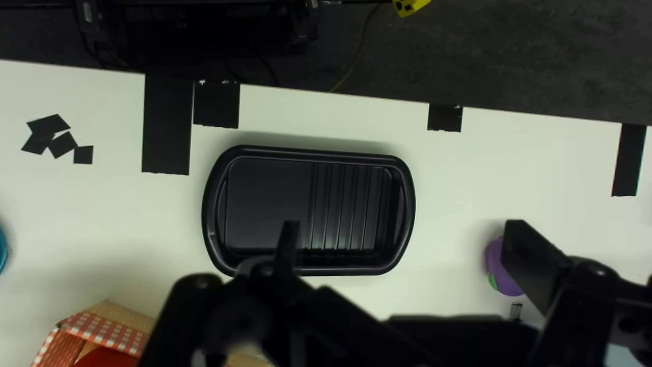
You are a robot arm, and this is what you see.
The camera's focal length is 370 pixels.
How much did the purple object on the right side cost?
Can't tell from the photo.

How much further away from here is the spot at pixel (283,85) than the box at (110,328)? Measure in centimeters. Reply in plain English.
by 81.1 cm

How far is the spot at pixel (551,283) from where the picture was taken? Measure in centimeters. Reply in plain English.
Its depth is about 12.5 cm.

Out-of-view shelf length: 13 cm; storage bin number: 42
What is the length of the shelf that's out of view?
13 cm

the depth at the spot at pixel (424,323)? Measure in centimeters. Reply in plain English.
It's about 9.6 cm away.

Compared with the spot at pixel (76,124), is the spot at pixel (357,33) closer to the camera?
Nope.

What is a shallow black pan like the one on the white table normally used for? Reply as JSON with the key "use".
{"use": "holding or baking food"}

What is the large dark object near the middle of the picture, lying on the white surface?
It is a black rectangular tray or pan with rounded corners.

